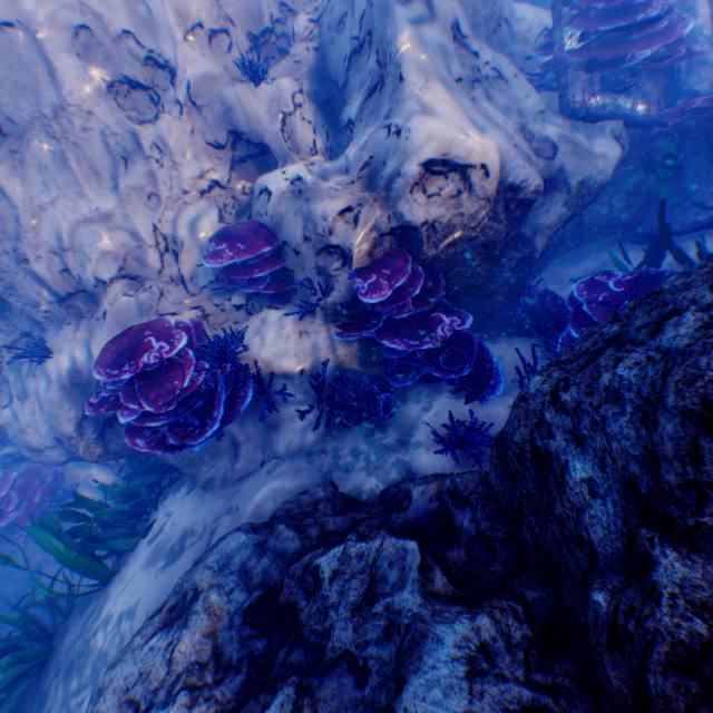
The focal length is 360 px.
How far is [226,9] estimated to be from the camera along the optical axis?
18.4ft

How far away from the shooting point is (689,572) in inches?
51.4

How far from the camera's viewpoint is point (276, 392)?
13.4 ft

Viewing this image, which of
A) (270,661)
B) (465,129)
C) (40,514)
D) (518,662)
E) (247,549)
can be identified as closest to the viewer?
(518,662)

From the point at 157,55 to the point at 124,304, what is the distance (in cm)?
343

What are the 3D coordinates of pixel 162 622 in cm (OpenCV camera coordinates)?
(-143, 195, 262)

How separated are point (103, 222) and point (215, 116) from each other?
6.92ft

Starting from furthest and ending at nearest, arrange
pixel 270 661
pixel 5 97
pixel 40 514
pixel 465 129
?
pixel 40 514
pixel 5 97
pixel 465 129
pixel 270 661

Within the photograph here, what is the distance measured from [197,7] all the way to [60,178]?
120 inches

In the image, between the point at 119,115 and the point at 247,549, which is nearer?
the point at 247,549

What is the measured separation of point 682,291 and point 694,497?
3.46 feet

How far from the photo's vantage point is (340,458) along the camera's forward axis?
3.65 meters

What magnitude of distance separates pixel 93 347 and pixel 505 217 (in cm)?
578

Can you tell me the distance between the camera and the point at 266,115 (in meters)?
4.96

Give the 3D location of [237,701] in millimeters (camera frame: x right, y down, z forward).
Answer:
(-707, 2055, 2125)

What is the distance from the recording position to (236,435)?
430 centimetres

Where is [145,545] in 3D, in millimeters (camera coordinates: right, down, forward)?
(-2572, 2301, 4344)

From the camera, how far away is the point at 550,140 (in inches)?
196

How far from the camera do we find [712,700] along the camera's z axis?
104 centimetres

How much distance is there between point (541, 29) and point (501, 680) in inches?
398

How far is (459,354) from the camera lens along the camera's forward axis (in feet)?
13.3

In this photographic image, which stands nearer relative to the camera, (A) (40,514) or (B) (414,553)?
(B) (414,553)

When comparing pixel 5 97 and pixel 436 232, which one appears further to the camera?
pixel 5 97
